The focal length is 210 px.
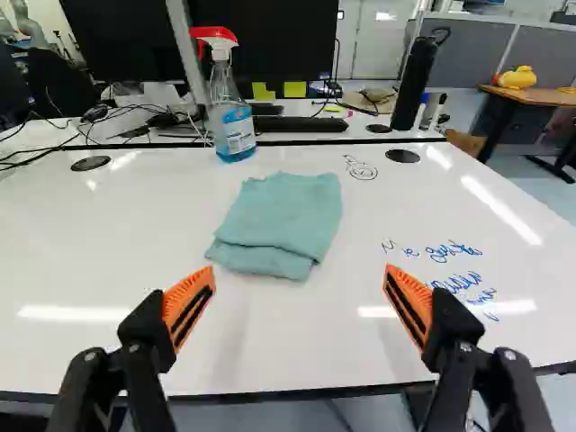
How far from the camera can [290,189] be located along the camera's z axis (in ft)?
1.446

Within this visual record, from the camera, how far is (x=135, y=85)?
715 millimetres

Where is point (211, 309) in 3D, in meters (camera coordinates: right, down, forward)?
(-0.095, 0.096, 0.242)

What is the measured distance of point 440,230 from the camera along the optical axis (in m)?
0.355

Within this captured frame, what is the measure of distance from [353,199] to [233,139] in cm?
32.5

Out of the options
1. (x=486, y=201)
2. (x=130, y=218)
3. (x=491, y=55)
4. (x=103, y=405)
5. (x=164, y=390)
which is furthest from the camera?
(x=491, y=55)

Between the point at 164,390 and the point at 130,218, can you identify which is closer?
the point at 164,390

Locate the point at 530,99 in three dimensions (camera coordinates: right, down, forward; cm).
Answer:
(172.8, -91.8, 151.9)

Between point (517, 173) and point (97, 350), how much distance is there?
3.142 metres

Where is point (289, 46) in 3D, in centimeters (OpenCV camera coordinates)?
(-2.1, -51.1, 61.3)

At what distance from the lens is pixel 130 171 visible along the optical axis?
48.8 centimetres

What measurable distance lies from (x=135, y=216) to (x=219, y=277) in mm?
214

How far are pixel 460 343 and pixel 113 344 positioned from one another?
288 mm

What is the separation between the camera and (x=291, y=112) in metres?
0.920

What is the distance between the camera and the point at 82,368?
94mm

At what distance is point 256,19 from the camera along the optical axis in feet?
1.837

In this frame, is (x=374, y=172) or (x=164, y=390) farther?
(x=374, y=172)

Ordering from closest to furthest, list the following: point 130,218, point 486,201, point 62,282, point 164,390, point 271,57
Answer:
1. point 164,390
2. point 62,282
3. point 130,218
4. point 486,201
5. point 271,57

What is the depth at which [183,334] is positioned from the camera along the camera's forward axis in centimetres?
13.6

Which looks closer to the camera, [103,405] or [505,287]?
[103,405]

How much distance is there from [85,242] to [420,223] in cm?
52.9

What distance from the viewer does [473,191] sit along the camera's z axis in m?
0.450

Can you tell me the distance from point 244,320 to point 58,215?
1.281 ft
